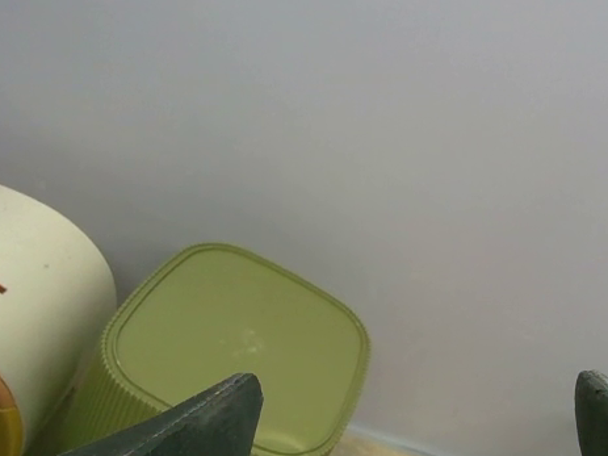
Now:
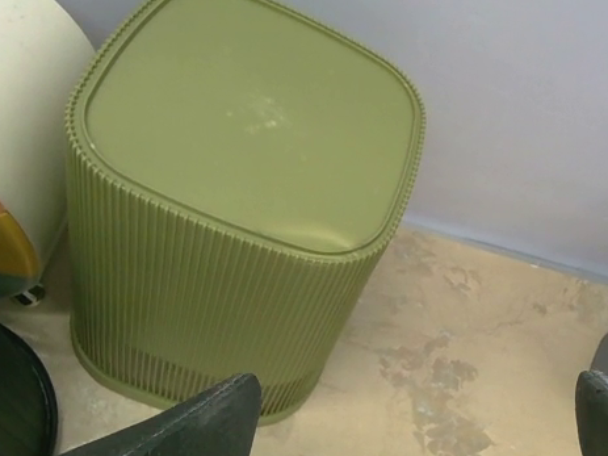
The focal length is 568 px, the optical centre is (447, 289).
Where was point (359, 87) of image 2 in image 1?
[321, 324]
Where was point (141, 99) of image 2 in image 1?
[158, 328]
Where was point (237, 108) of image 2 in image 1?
[228, 337]
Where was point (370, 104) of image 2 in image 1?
[329, 337]
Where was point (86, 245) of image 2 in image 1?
[82, 437]
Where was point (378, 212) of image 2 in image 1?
[328, 422]
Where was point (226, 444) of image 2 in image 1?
on the gripper
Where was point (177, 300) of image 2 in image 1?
out of view
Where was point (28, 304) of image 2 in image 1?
out of view
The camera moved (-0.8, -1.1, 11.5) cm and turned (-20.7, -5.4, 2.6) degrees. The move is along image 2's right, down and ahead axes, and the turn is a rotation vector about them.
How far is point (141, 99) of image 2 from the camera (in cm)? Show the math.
Same point in image 1: (158, 328)
Lens distortion: small
With the camera's turn undone = (158, 328) rotated by (20.7, 5.4, -2.6) degrees = (211, 133)
Parallax in x = 211 - 141 = 70 px
Pixels from centre = 211 - 447 = -236 px
Depth = (focal length · move right - pixels from centre · move ahead) / parallax = (568 · (-0.8) - (-236) · 11.5) / 70 = (-454.4 - (-2714)) / 70 = 2259.6 / 70 = 32.3 cm
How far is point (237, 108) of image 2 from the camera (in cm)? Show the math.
Same point in image 1: (228, 337)
Lens distortion: small
With the camera's turn undone = (228, 337) rotated by (20.7, 5.4, -2.6) degrees = (280, 138)
Parallax in x = 280 - 237 = 43 px
Pixels from centre = 280 - 447 = -167 px
Depth = (focal length · move right - pixels from centre · move ahead) / parallax = (568 · (-0.8) - (-167) · 11.5) / 43 = (-454.4 - (-1920.5)) / 43 = 1466.1 / 43 = 34.1 cm
